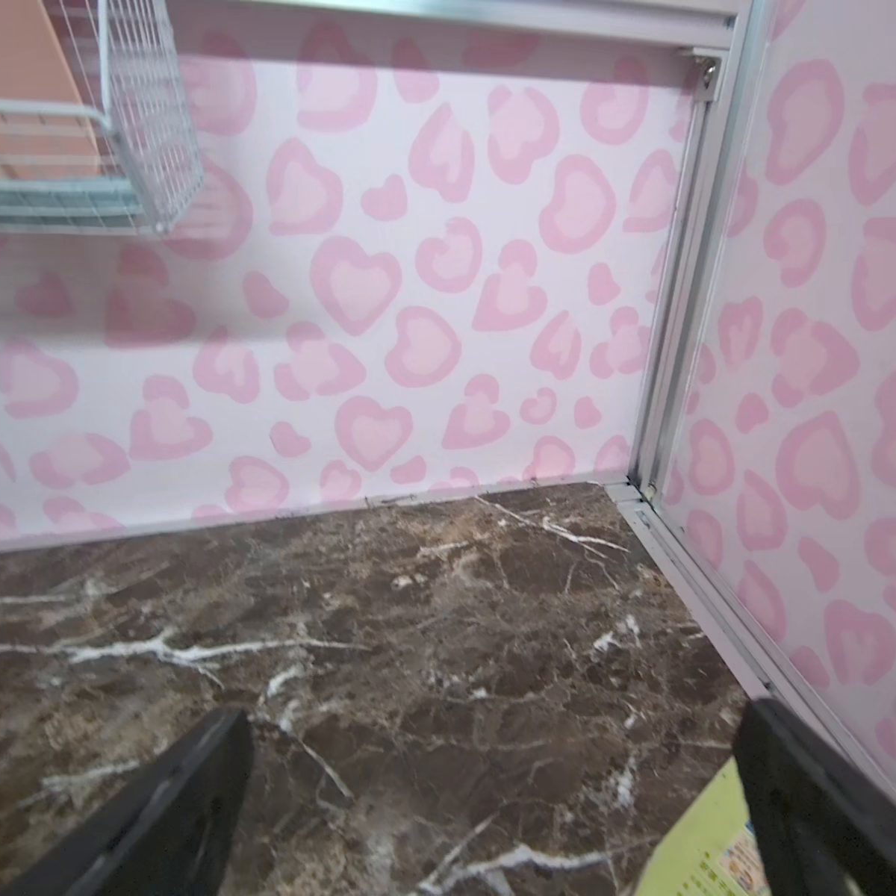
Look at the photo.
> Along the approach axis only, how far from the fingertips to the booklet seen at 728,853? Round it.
~8 cm.
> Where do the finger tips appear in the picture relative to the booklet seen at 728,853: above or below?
Above.
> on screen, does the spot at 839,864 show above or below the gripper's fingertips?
Below.
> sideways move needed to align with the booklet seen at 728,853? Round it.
Right 12 cm.
